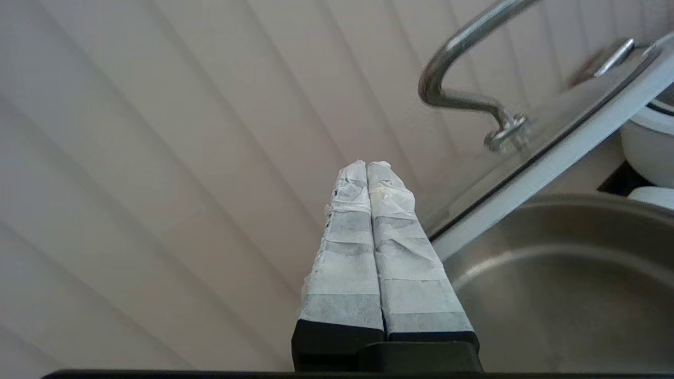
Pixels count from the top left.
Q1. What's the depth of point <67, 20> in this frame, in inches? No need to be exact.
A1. 10 in

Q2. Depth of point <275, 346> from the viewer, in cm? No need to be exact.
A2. 46 cm

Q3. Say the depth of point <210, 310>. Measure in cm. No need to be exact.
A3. 39 cm

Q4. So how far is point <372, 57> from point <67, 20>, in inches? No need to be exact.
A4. 11 in

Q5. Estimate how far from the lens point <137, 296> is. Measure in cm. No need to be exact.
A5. 34 cm

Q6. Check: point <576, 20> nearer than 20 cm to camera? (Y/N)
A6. N

